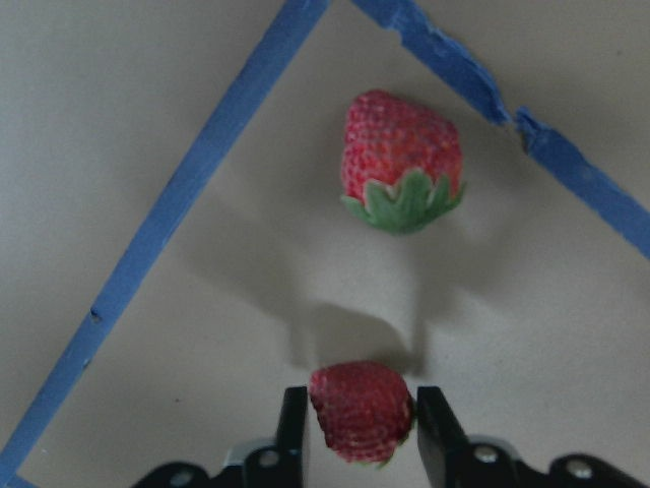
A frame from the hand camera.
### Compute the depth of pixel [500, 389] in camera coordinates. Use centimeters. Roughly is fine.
16 cm

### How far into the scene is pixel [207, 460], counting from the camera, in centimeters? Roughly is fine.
19 cm

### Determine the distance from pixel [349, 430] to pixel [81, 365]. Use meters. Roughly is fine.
0.11 m

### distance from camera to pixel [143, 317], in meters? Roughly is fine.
0.17 m

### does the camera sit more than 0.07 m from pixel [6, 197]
yes

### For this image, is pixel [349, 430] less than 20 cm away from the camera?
yes

